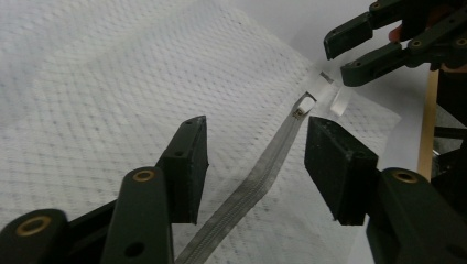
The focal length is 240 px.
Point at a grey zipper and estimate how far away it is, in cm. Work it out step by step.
Pixel: (253, 188)
Endpoints: (245, 180), (264, 195)
Apparent size = √((264 − 245)² + (195 − 180)²) = 24 px
Actual size ≈ 1.6 cm
Depth = focal length × actual size ÷ apparent size = 240 × 1.6 ÷ 24 = 16.0 cm
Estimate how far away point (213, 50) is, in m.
0.197
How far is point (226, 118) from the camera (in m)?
0.172
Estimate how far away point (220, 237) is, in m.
0.136
